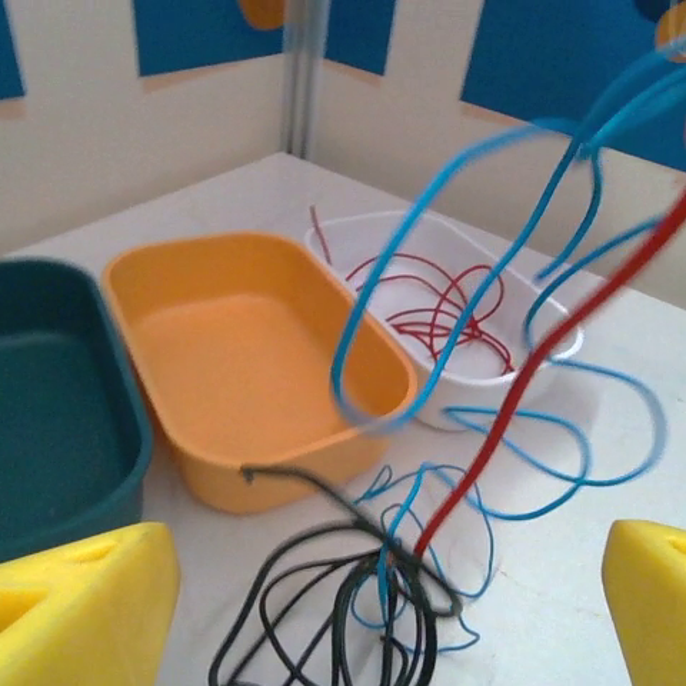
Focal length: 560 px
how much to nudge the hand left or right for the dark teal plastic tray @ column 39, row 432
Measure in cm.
left 22.6 cm
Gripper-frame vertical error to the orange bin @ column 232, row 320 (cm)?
down 12.1 cm
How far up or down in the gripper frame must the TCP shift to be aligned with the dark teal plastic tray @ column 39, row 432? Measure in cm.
down 13.8 cm
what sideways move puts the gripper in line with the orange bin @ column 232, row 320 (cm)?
left 13.2 cm
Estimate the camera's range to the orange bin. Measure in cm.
48.3 cm
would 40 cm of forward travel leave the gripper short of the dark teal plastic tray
nope
